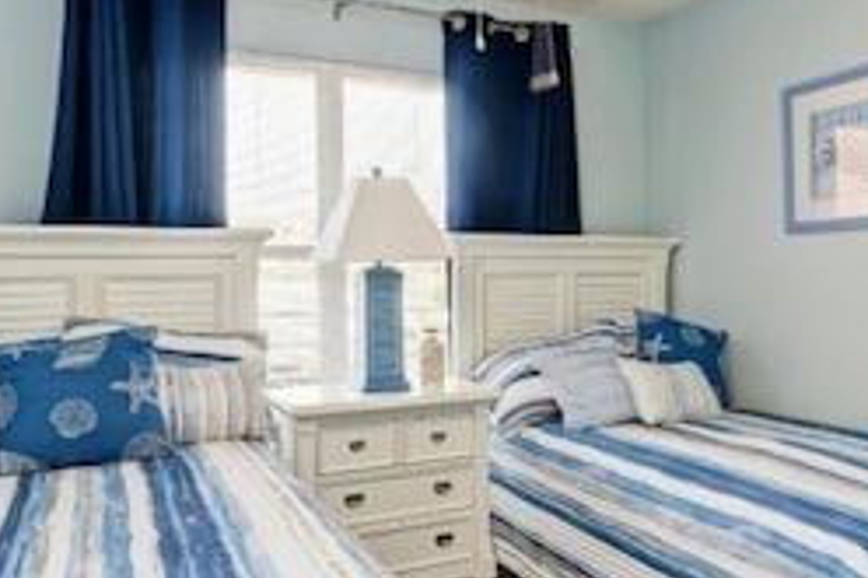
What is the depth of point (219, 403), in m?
2.209
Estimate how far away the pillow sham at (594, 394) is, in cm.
277.0
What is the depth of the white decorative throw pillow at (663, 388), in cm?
283.2
